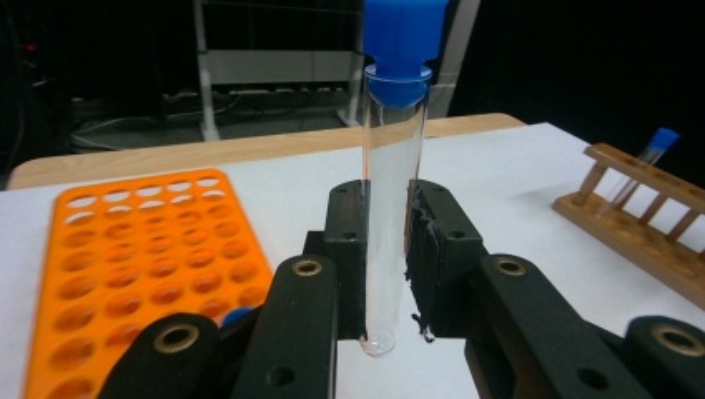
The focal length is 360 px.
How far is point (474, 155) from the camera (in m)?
0.53
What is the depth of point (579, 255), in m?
0.37
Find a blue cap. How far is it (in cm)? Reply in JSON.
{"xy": [664, 137], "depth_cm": 33.9}
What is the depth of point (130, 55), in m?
1.43
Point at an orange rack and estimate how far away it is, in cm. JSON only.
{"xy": [155, 255], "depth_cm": 23.5}
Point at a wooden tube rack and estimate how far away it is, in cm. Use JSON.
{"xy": [649, 245], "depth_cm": 37.8}
